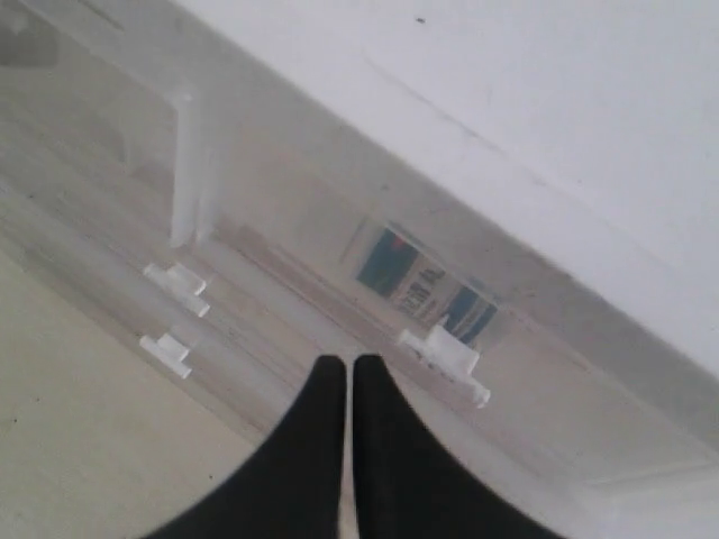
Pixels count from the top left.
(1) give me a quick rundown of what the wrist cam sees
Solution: A pale, translucent plastic structure with long rails runs diagonally across the view, with a few small clear or white tabs along it. A broad white surface fills the upper right and a plain beige surface shows at lower left. Dark gripper fingers poke in from the bottom edge.
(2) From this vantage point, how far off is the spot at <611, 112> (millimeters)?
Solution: Roughly 142 mm
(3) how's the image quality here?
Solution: Soft and slightly blurry
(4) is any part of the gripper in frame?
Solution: Yes, at the bottom edge
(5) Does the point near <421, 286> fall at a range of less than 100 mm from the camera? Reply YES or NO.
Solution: NO
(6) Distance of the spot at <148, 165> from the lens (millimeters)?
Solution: Roughly 184 mm
